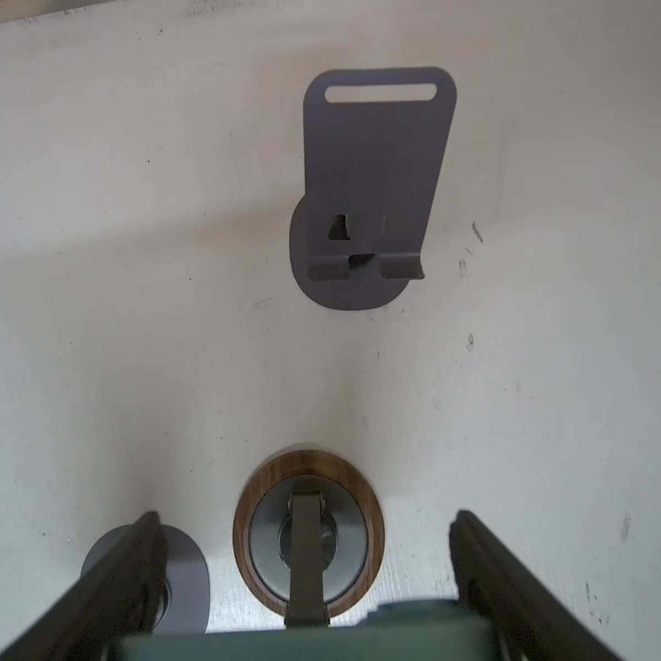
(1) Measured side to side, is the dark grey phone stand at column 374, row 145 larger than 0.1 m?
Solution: no
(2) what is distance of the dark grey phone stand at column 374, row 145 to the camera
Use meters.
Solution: It's 0.15 m away.
